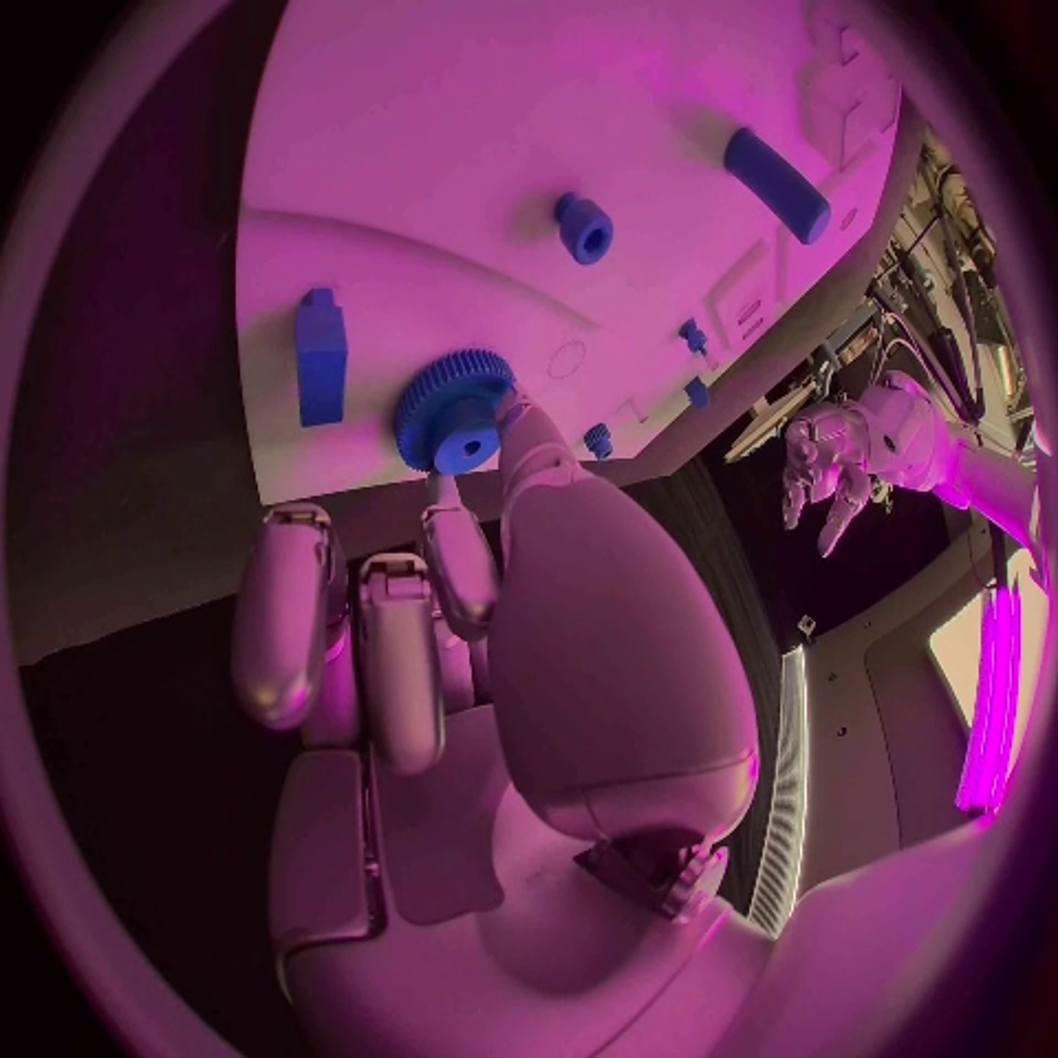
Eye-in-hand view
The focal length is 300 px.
[request] If the photo were rotated a quarter turn clockwise, would the blue block near (322, 355) end up nearer the bottom or top?
[reply] top
[request] Rotate the picture 90 degrees clockwise: which edge, bottom or top, is the blue block near (322, 355) now closer to?
[reply] top
